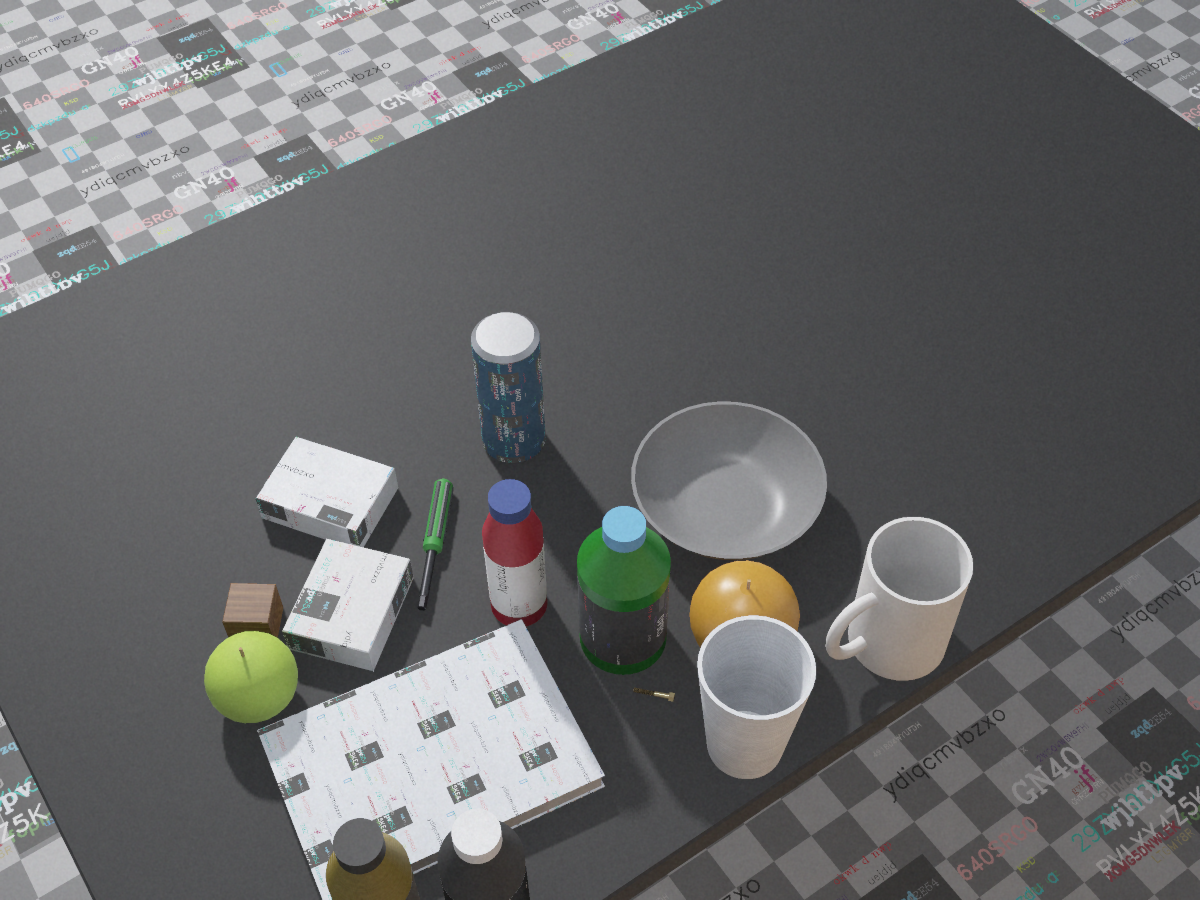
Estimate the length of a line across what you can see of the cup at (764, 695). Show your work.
Physical span ≈ 7.7 cm
Edge pixels: (702, 702), (811, 690)
Apparent span = √((811 - 702)² + (702 - 690)²) = 110 px
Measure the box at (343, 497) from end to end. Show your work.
Physical span ≈ 9.6 cm
Edge pixels: (271, 474), (383, 511)
Apparent span = √((383 - 271)² + (511 - 474)²) = 118 px
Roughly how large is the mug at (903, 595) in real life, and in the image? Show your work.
Physical span ≈ 12.4 cm
Edge pixels: (875, 672), (932, 520)
Apparent span = √((932 - 875)² + (672 - 520)²) = 162 px
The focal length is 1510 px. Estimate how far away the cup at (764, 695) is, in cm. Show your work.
Depth = focal length · physical span / apparent span = 1510 · 7.7 / 110 = 105.7 cm
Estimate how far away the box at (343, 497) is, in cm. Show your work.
Depth = focal length · physical span / apparent span = 1510 · 9.6 / 118 = 122.8 cm
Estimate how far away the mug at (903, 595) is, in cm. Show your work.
Depth = focal length · physical span / apparent span = 1510 · 12.4 / 162 = 115.6 cm
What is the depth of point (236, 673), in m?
1.063
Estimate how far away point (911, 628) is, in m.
1.063
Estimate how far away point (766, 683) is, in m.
1.072
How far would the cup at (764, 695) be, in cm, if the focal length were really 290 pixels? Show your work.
Depth = focal length · physical span / apparent span = 290 · 7.7 / 110 = 20.3 cm
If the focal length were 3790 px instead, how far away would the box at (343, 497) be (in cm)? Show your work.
Depth = focal length · physical span / apparent span = 3790 · 9.6 / 118 = 308.3 cm
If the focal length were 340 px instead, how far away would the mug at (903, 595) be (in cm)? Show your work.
Depth = focal length · physical span / apparent span = 340 · 12.4 / 162 = 26.0 cm
